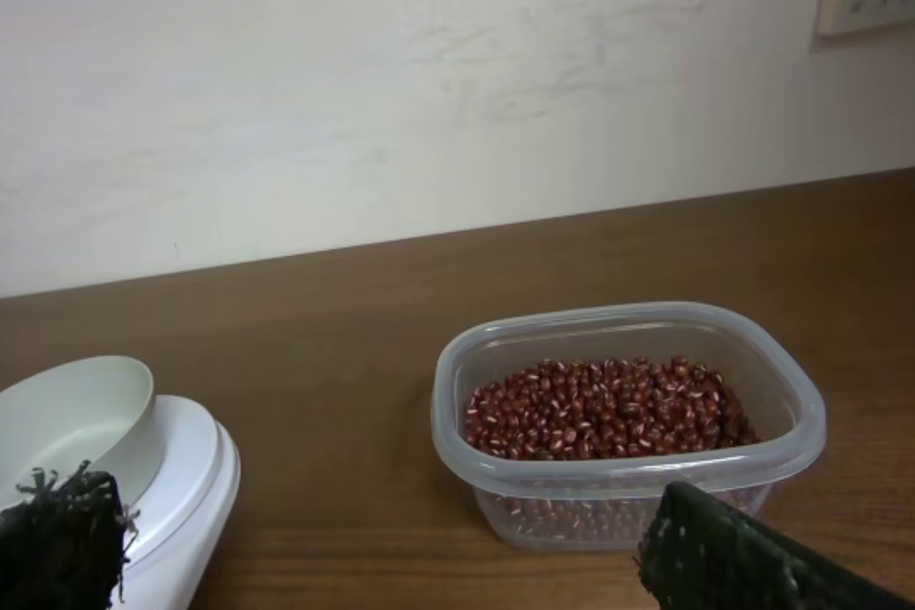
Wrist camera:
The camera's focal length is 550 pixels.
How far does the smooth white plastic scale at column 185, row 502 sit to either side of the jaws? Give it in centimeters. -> left: 11.0
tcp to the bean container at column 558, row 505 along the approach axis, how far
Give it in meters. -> 0.104
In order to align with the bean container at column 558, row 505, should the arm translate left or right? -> right
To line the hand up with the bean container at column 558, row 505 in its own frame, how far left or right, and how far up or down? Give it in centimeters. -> right: 6.9, then down: 10.2
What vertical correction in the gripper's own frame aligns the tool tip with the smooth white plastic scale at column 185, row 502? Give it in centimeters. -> down: 14.2
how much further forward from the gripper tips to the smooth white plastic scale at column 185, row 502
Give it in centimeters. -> 14.5
